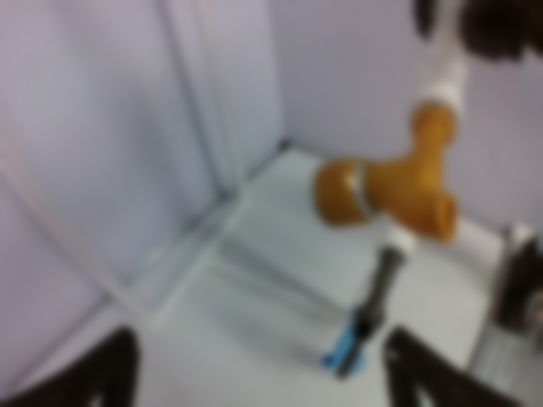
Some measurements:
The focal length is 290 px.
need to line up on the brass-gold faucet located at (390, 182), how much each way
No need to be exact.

2 in to the right; 2 in up

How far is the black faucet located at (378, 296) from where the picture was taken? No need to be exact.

9 in

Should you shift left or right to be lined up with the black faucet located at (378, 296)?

Right

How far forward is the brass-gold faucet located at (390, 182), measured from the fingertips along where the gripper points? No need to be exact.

2 in

